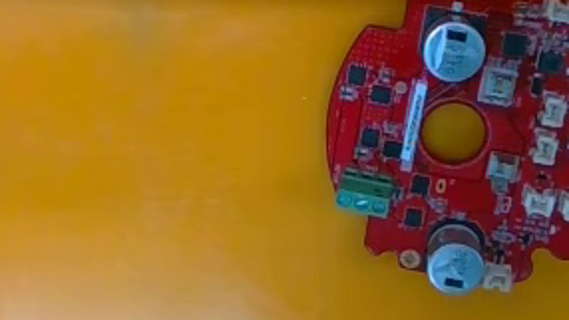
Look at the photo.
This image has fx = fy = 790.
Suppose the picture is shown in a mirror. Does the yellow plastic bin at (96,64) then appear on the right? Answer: Yes.
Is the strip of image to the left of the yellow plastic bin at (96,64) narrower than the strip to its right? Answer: Yes.
